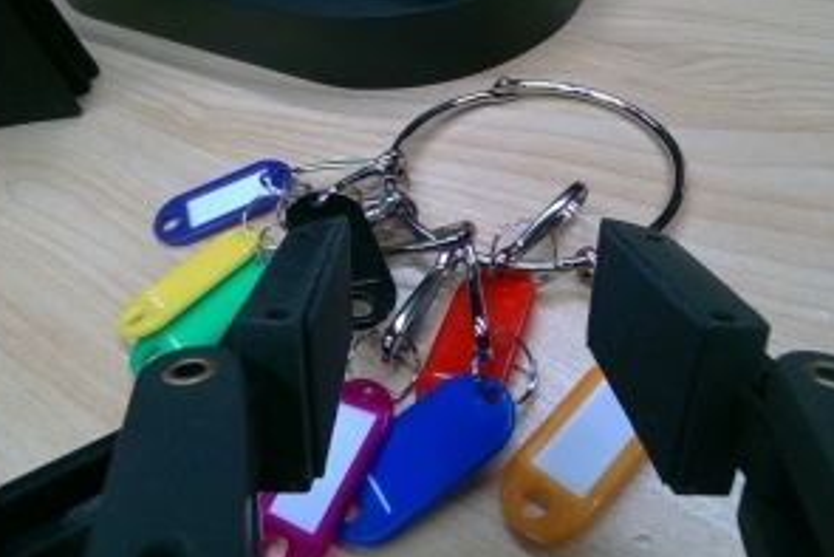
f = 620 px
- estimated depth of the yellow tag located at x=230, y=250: 6.9 in
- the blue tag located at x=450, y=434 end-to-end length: 1.6 in
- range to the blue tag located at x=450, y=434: 5.2 in
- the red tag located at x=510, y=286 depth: 6.1 in
